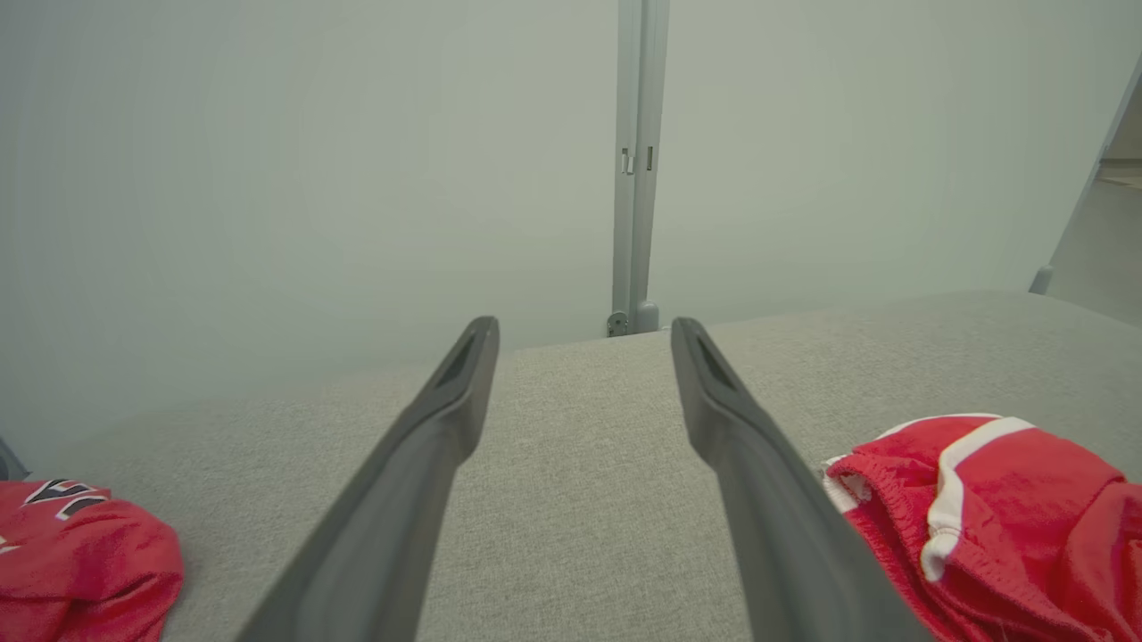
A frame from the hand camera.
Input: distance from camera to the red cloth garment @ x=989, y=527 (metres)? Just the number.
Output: 0.187
